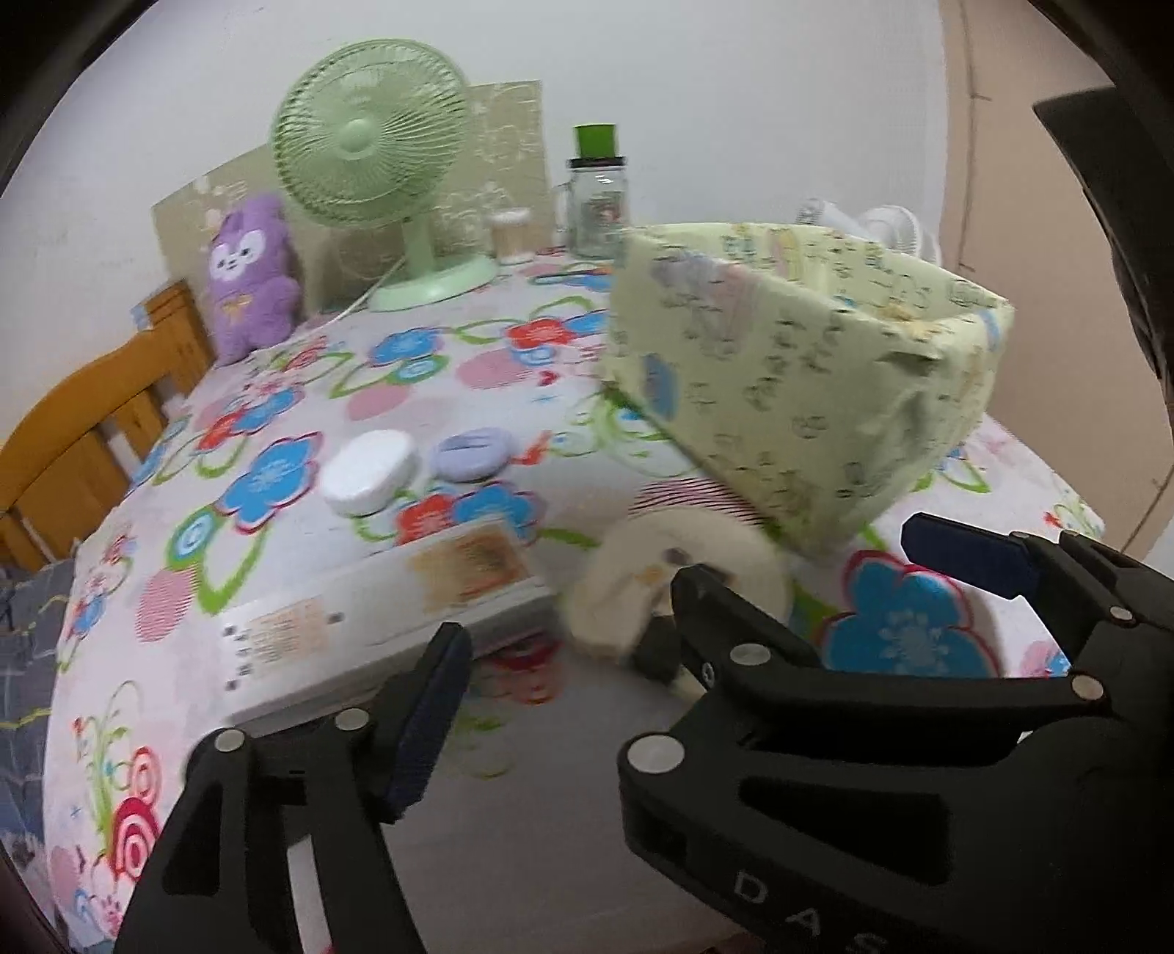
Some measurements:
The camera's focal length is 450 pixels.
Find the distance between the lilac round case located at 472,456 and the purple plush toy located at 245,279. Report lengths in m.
approx 0.477 m
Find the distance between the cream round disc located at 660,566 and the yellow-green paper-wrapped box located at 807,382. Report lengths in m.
approx 0.080 m
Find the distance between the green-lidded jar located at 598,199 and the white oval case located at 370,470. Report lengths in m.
approx 0.462 m
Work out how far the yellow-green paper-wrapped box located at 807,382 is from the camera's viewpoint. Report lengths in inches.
That's 5.0 in.
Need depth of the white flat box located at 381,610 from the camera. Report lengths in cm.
13.0 cm from the camera.
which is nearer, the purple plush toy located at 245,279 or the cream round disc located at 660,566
The cream round disc is nearer.
